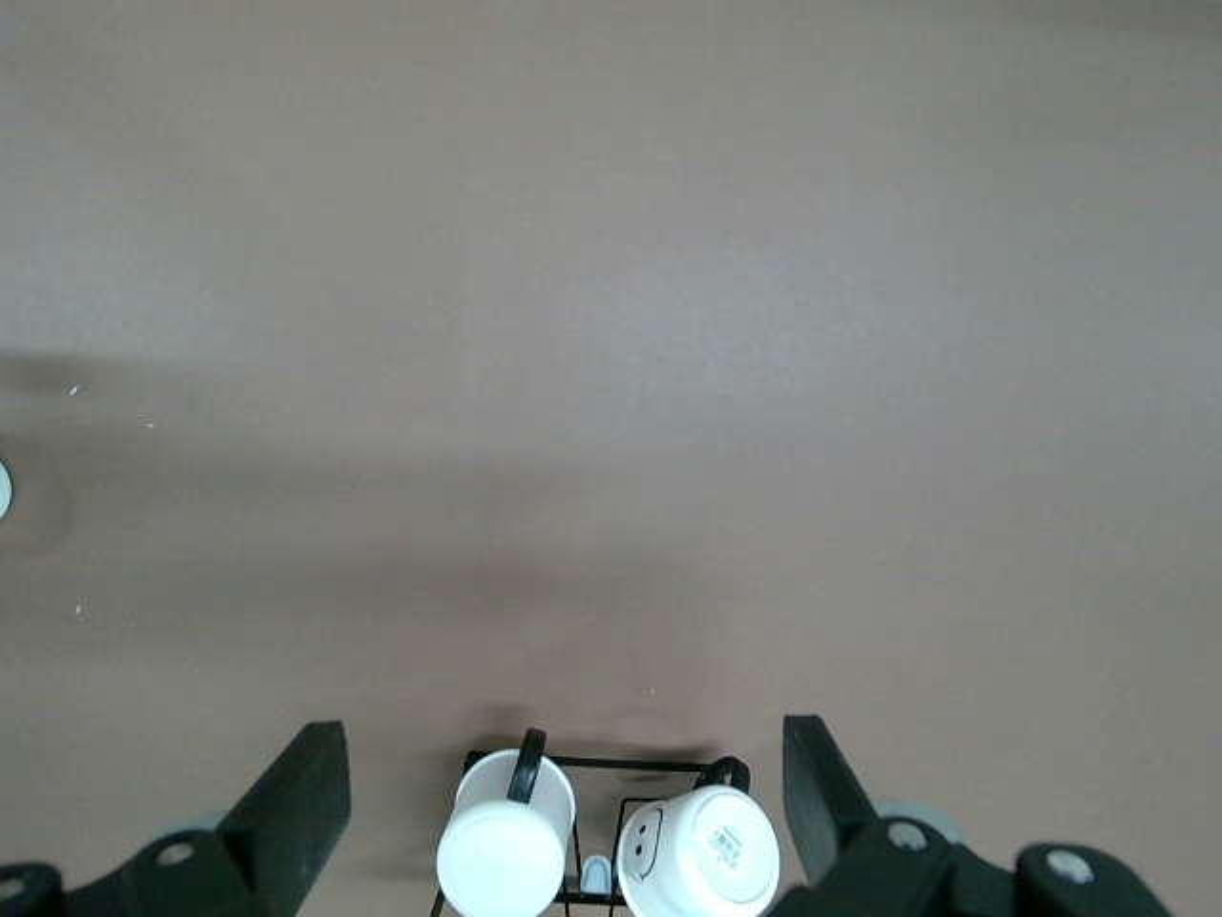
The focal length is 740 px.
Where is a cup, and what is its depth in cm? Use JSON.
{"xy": [503, 845], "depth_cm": 49.5}
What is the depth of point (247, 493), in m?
0.618
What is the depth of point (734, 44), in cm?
58.5
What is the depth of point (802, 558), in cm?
62.8
